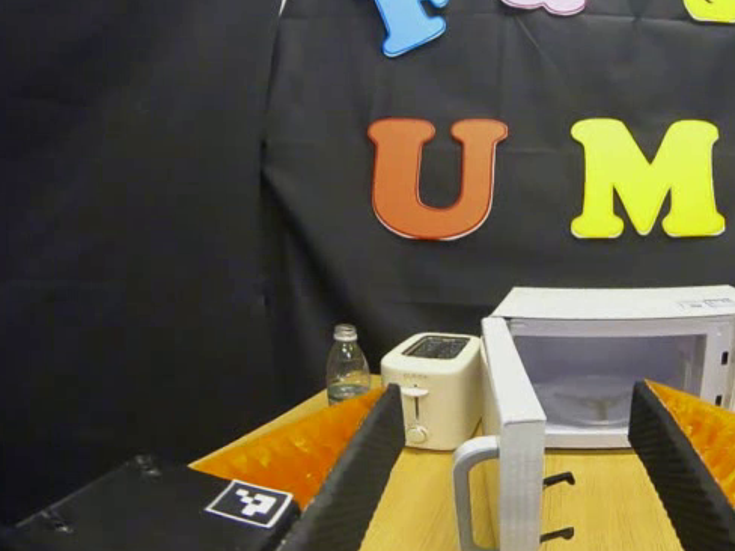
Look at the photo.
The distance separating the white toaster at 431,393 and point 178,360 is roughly 552 millimetres.
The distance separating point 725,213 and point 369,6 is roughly 1000 millimetres.
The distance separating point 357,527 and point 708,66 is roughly 1123 millimetres.
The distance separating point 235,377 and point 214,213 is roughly 387 millimetres.
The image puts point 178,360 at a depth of 908 millimetres.
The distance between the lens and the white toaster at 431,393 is 608 millimetres.
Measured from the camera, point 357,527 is 110 millimetres away.
